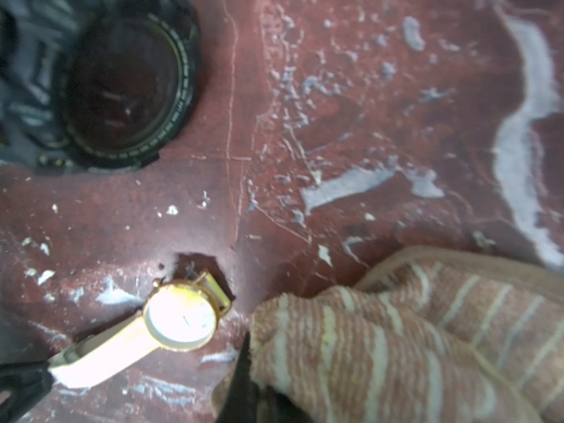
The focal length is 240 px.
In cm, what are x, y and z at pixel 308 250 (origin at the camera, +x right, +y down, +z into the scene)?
(1.0, 1.5, 9.9)

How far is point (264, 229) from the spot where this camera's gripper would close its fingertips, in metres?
0.043

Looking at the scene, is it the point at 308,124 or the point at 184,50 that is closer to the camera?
the point at 184,50

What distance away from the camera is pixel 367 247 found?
0.097 metres

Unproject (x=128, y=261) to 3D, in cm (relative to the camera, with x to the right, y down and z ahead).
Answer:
(-7.1, 2.1, 10.3)

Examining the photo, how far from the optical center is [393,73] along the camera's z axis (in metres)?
0.083

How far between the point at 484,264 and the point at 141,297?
141 mm

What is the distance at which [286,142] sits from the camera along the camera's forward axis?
89 mm

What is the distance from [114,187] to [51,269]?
0.182ft

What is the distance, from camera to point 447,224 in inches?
3.70

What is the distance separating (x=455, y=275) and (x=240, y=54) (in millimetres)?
106

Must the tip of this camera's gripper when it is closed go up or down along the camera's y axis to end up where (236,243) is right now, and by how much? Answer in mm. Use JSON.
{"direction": "up", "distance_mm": 37}

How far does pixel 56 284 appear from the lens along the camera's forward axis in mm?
108

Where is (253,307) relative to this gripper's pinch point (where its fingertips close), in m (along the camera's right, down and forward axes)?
(-0.005, -0.010, 0.010)

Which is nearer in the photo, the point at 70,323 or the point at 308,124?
the point at 308,124

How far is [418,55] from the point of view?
8.2 cm

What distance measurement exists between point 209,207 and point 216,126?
0.100 ft

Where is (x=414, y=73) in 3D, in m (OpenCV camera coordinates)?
(0.043, -0.043, 0.083)

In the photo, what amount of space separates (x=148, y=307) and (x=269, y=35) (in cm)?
10.5

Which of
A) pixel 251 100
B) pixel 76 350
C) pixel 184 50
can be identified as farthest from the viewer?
pixel 76 350

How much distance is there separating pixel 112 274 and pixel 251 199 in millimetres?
76

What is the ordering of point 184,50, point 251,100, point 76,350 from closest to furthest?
point 184,50 < point 251,100 < point 76,350

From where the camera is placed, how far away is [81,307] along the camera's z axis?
4.33 inches

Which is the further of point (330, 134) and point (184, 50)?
point (330, 134)

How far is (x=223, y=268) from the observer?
10.2 cm

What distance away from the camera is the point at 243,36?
0.081 metres

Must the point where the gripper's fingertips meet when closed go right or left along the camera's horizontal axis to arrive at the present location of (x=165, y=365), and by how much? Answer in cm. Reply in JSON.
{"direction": "left", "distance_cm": 5.0}
